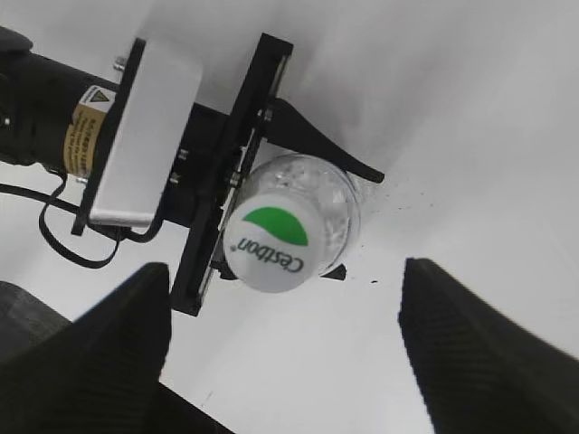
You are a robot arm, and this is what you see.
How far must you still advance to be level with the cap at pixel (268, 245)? 0.019 meters.
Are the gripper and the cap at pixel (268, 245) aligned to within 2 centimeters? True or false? True.
